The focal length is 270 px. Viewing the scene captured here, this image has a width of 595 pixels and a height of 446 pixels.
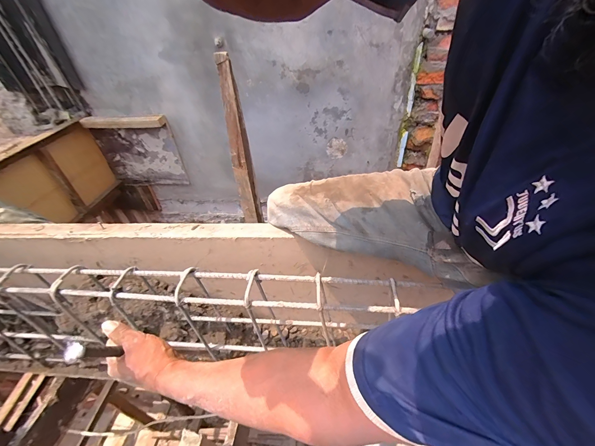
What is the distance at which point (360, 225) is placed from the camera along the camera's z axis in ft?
1.64

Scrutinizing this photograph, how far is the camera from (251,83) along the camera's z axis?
1194 mm

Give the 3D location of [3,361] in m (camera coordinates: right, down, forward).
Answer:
(-0.854, 0.403, 0.790)

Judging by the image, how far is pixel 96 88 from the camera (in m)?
1.29

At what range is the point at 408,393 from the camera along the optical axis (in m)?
0.17

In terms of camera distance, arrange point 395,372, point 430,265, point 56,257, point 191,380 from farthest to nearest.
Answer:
1. point 56,257
2. point 430,265
3. point 191,380
4. point 395,372

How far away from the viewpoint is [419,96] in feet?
3.82

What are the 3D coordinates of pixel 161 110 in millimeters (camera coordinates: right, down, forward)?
(-634, -525, 1271)

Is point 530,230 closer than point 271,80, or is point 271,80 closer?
point 530,230

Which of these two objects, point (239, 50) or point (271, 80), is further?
point (271, 80)

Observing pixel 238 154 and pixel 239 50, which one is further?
pixel 239 50

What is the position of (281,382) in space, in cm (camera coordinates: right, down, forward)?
(-1.5, 15.6, 26.6)

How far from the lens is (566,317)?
0.372 feet

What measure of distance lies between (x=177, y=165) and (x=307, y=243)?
46.61 inches

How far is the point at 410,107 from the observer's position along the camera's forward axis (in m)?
1.20

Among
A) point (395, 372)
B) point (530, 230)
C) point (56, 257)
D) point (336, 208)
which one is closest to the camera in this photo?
point (530, 230)

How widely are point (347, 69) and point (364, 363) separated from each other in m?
1.19

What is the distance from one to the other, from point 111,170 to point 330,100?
4.091 ft

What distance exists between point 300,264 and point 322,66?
877 millimetres

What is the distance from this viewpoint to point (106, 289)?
2.226ft

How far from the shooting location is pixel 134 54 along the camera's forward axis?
1.15 m

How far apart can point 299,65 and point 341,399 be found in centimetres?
119.6

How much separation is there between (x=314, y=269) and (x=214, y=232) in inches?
9.88
